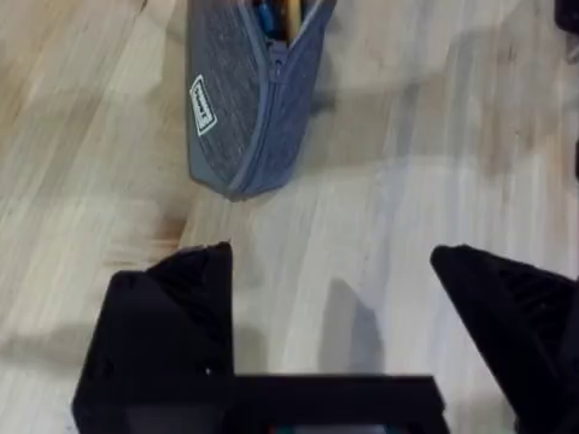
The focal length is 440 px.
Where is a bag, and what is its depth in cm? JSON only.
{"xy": [244, 109], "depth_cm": 27.0}
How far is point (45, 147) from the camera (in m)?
0.32
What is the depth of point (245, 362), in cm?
29.8
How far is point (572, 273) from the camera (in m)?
0.36
